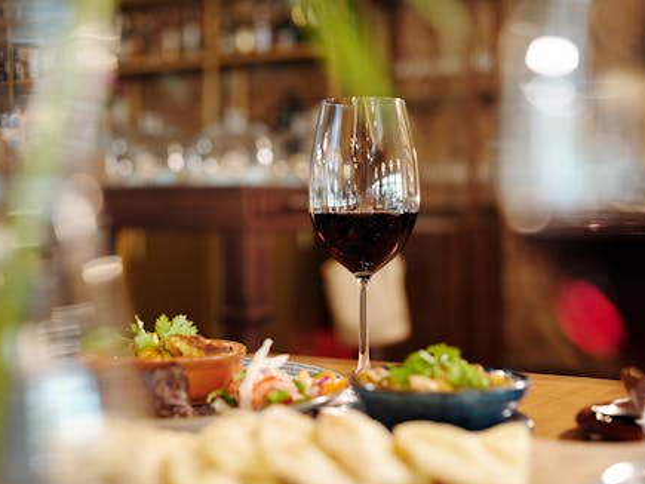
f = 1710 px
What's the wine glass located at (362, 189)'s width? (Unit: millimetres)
98 millimetres.
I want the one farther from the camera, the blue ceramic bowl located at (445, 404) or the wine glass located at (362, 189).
The wine glass.
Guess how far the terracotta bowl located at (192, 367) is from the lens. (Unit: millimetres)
1371 millimetres.
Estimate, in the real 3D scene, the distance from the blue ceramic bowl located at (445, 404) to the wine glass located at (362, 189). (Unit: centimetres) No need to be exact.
33 centimetres.
